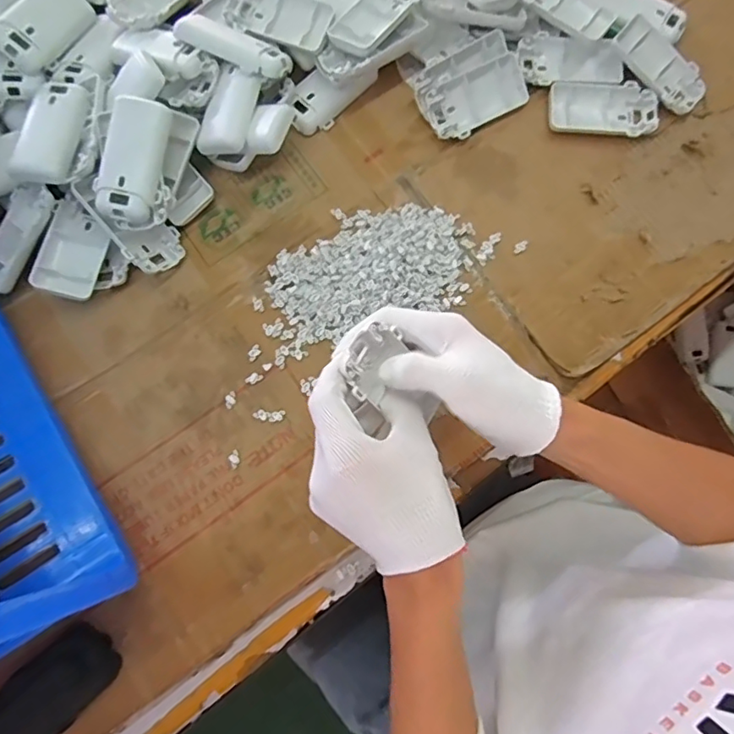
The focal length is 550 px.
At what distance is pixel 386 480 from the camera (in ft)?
1.05

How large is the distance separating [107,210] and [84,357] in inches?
4.77

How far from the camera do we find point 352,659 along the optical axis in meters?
0.51

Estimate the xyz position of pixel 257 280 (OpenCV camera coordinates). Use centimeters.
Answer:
(-9.3, -7.4, 46.5)

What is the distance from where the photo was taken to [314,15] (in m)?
0.47

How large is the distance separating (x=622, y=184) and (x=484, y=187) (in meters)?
0.12

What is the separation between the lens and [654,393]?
2.420 feet

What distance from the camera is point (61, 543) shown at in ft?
1.30

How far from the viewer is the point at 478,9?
0.48 meters

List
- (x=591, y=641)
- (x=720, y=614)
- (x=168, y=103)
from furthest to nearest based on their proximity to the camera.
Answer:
(x=168, y=103), (x=591, y=641), (x=720, y=614)

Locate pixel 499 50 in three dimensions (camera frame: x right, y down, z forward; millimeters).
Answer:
(117, -281, 484)

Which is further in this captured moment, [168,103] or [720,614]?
[168,103]

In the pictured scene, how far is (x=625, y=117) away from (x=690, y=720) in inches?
18.31

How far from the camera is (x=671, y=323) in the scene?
464 millimetres

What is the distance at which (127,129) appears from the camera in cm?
42.2

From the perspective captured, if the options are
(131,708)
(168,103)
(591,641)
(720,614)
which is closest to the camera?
(720,614)

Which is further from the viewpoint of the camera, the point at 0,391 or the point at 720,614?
the point at 0,391

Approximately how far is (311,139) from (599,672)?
460 millimetres

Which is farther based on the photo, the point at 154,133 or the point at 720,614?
the point at 154,133

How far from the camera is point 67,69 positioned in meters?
0.46

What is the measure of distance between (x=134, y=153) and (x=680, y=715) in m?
0.49

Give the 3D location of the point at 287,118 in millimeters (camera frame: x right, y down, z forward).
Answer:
(-65, -202, 444)

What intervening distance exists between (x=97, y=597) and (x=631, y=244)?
0.49 metres
